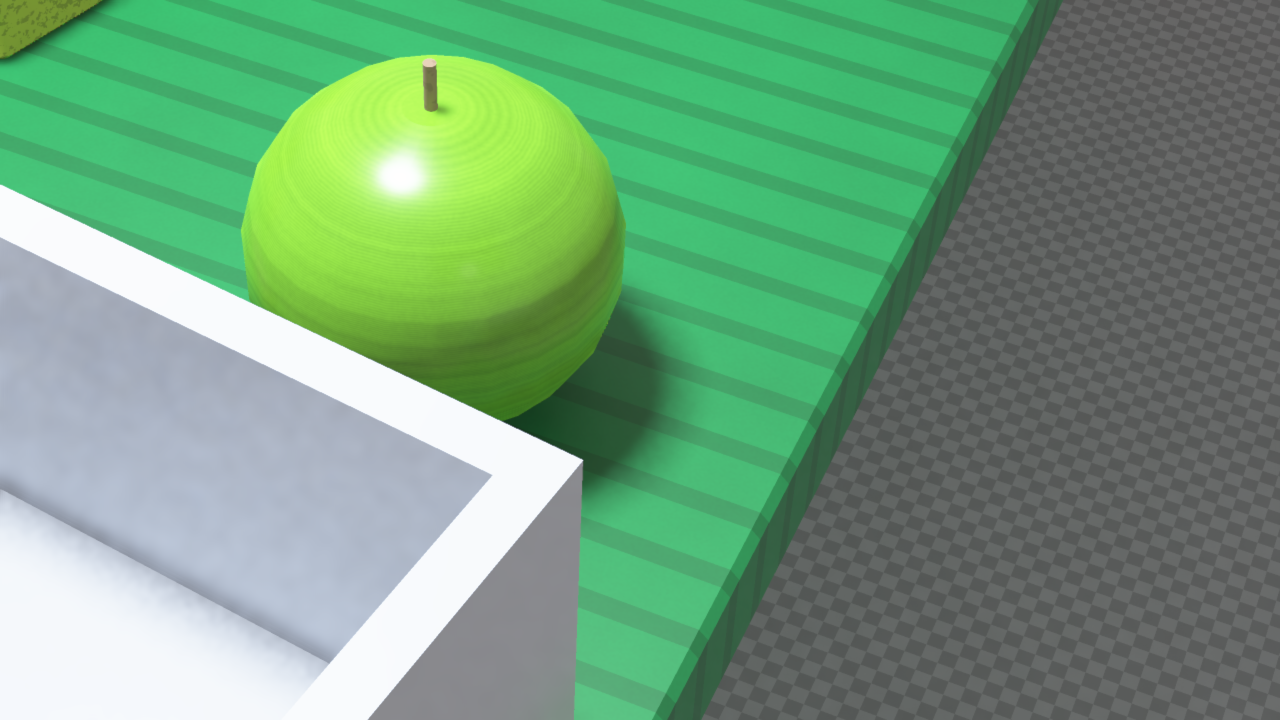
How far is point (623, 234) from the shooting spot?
1.390ft

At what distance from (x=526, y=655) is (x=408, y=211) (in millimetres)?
88

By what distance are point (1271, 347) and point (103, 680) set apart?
129.0 cm

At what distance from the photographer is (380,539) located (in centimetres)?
36.1

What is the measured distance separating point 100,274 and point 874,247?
0.18m

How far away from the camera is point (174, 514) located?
39.1cm

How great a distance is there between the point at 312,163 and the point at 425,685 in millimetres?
122

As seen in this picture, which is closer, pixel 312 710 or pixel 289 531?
pixel 312 710

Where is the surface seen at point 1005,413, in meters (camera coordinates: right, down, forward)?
(0.247, 0.036, 1.507)

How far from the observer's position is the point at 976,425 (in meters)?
1.50

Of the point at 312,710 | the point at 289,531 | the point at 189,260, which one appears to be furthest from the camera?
the point at 189,260

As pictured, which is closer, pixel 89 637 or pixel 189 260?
pixel 89 637

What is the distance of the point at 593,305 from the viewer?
1.353 feet

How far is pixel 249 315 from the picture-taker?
0.35m

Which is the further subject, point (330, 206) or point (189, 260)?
point (189, 260)

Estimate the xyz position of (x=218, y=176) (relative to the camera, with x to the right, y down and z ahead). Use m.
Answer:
(-0.092, -0.040, 0.489)

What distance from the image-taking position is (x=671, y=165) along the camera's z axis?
498 mm

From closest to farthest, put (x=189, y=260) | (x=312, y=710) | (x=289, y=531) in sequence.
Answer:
(x=312, y=710), (x=289, y=531), (x=189, y=260)

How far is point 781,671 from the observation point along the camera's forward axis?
1349 mm

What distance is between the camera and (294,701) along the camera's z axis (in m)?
0.39

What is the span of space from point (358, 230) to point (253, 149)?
0.11 meters

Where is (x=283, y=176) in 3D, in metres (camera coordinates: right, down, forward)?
(-0.065, -0.033, 0.405)

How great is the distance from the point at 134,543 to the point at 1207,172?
1399mm
